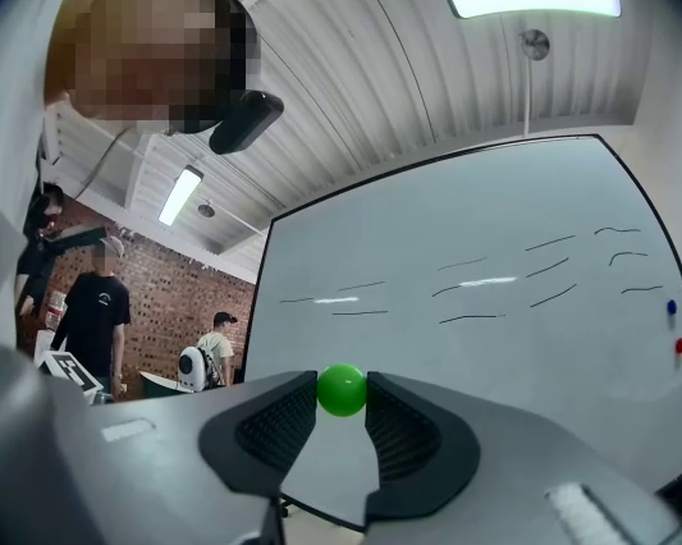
* **distance from camera to the whiteboard at (507, 274):** 0.29 metres
* **distance from camera to the surface at (283, 355):** 0.47 metres
* **distance from camera to the green magnet at (343, 389):** 0.10 metres
* **the surface at (302, 319) distance from viewpoint:** 0.49 metres
* **the surface at (481, 159) z distance from camera:** 0.40 metres
* **range to the surface at (479, 204):** 0.37 metres
* **the surface at (387, 338) distance from viewpoint:** 0.36 metres
* **the surface at (349, 136) depth value:** 1.44 metres
